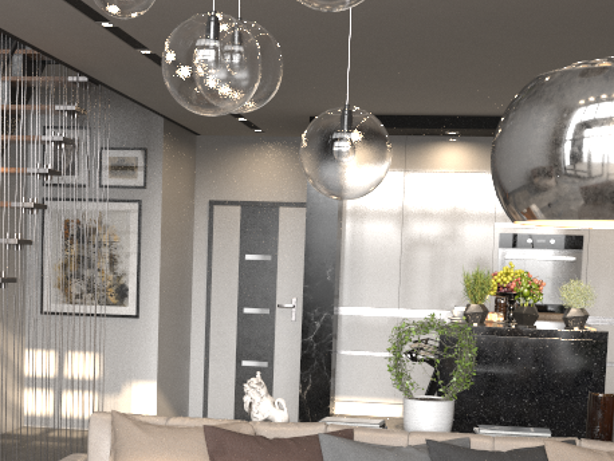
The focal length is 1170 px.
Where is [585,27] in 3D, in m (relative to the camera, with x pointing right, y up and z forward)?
(1.35, 0.97, 5.96)

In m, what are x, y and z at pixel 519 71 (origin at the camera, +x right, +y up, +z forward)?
(1.26, 0.93, 7.25)

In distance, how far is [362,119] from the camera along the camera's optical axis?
302cm

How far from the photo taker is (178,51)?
276 centimetres

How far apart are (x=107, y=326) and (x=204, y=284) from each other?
137cm

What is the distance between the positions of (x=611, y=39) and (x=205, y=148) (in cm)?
544

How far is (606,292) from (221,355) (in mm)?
3565

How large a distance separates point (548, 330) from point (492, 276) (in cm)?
66

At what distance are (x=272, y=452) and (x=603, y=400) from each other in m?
1.41

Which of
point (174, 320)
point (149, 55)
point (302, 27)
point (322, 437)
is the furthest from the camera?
point (174, 320)

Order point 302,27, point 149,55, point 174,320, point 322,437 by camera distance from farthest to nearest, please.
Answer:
point 174,320 > point 149,55 > point 302,27 > point 322,437

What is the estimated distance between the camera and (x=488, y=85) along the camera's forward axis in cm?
777

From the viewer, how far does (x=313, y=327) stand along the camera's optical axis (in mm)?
9451

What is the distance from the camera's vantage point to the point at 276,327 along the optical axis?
10881 millimetres

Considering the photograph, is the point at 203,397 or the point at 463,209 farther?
the point at 203,397

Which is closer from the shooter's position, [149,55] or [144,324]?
[149,55]

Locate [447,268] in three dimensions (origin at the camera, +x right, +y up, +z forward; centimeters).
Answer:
(114, -32, 965)

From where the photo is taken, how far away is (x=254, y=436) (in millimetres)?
4453

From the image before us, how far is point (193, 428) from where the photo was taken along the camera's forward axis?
4.48 meters

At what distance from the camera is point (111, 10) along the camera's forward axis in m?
3.16

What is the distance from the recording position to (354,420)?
496 centimetres

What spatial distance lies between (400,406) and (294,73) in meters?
3.37

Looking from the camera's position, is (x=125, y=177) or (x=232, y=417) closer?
(x=125, y=177)
